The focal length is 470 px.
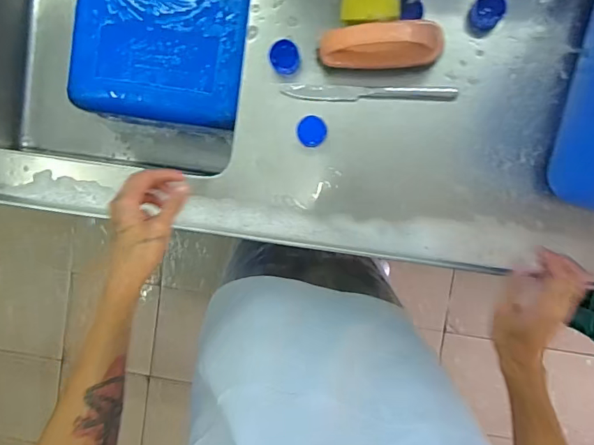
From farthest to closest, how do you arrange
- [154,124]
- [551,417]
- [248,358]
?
[154,124], [551,417], [248,358]

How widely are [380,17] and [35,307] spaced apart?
139.7 cm

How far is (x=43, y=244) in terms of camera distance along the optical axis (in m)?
1.437

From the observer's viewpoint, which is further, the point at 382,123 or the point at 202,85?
the point at 202,85

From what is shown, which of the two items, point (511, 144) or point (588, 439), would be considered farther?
point (588, 439)

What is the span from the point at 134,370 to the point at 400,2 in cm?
129.5

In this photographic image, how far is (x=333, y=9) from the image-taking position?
61.9 centimetres

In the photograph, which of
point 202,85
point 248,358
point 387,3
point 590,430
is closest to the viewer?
point 248,358

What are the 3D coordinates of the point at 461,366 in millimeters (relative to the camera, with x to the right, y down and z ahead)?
(480, 421, 1360)

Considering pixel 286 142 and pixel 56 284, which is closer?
pixel 286 142

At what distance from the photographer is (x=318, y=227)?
639mm

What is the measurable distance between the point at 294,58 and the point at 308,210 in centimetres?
19.7

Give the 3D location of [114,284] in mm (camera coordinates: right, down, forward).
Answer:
(-181, 62, 460)

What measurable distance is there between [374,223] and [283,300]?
0.164m

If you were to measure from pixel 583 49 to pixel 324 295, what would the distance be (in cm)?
43.7

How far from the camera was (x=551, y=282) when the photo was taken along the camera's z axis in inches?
20.01

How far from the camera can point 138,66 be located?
757 millimetres

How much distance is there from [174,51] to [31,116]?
1.216 ft

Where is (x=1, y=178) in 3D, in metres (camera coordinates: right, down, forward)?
(-0.421, -0.063, 0.661)

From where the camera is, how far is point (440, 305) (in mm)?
1387

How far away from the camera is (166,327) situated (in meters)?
1.443

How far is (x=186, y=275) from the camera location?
4.680 feet

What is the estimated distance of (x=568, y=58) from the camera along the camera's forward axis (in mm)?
594
